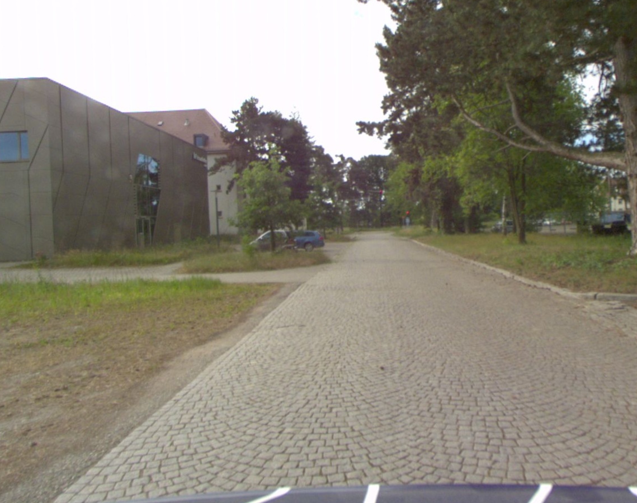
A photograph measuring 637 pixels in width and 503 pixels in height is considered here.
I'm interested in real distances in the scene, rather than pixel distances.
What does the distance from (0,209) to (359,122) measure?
23920mm

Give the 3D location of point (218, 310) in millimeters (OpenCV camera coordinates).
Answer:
(-2073, 1262, 11420)

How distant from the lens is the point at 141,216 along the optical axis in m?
39.6

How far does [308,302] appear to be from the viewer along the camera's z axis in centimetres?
1147

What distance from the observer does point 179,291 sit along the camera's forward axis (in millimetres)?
13799

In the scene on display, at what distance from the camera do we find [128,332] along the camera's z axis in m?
9.38

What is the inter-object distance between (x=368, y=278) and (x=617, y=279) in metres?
7.51

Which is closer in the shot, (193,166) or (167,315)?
(167,315)

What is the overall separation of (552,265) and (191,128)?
65.4 metres

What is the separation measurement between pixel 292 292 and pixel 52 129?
22.4 metres

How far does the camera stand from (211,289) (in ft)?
47.8

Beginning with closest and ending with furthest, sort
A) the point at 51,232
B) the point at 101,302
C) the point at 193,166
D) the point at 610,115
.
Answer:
the point at 101,302, the point at 610,115, the point at 51,232, the point at 193,166

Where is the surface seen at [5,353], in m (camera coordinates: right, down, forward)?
(-4.36, 1.43, 7.87)

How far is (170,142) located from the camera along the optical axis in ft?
149

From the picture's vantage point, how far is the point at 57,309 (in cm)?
1139

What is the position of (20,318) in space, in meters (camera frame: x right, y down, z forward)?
(-5.99, 1.35, 11.29)

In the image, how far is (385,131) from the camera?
3868 cm

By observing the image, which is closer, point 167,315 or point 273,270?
point 167,315

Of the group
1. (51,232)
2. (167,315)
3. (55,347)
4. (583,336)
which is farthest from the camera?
(51,232)

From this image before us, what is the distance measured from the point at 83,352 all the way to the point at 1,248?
25.5m

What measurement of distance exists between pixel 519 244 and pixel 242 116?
46368mm

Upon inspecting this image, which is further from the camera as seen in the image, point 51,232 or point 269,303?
point 51,232

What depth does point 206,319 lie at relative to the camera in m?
10.3
